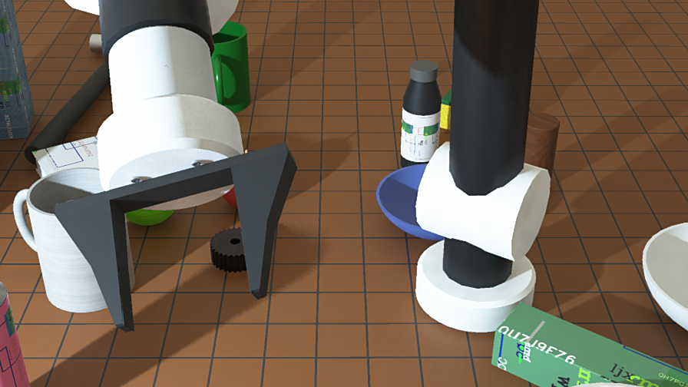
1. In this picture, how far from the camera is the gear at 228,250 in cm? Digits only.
88.2
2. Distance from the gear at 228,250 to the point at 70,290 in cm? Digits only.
15.1
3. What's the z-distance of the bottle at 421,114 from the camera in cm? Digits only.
100.3
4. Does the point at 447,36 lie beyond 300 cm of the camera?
Nope.
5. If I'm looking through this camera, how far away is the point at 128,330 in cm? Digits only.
46.7
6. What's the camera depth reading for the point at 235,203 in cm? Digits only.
95.5
